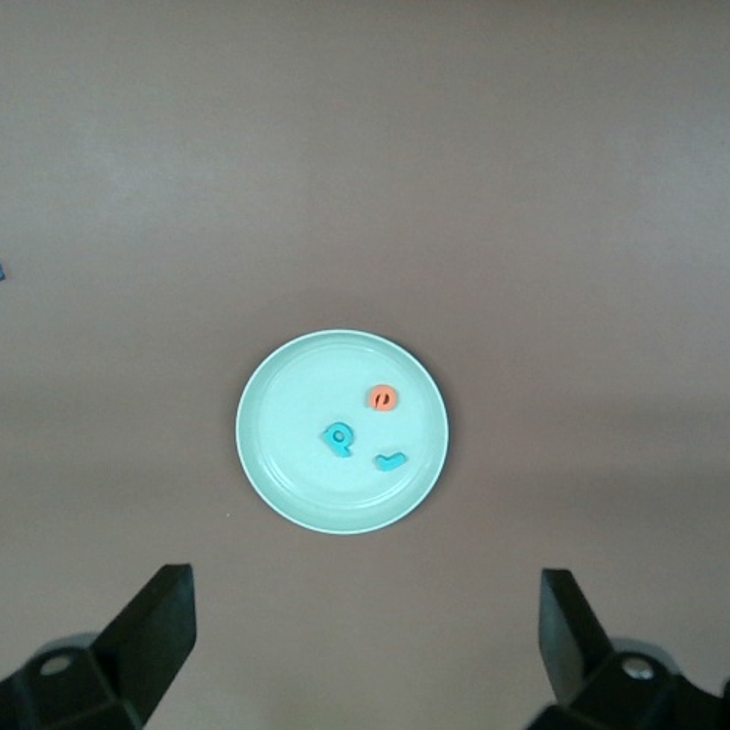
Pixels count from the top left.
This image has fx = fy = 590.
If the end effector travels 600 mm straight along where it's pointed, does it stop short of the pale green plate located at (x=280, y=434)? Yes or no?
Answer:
No
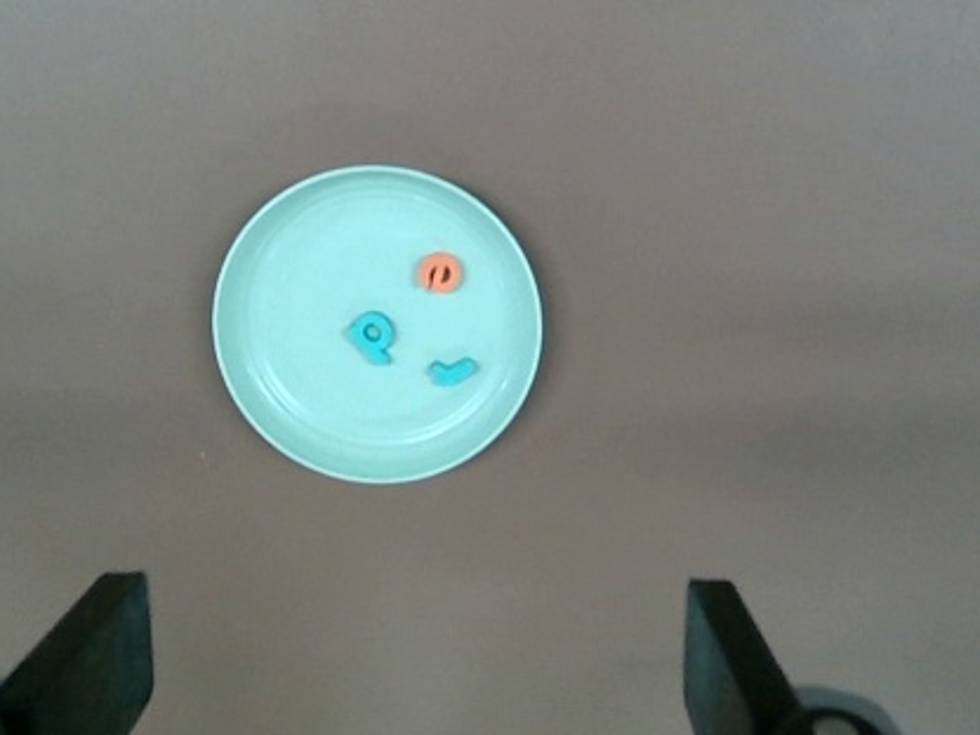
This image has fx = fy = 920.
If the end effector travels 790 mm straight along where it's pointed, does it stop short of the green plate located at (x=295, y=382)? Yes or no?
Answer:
No
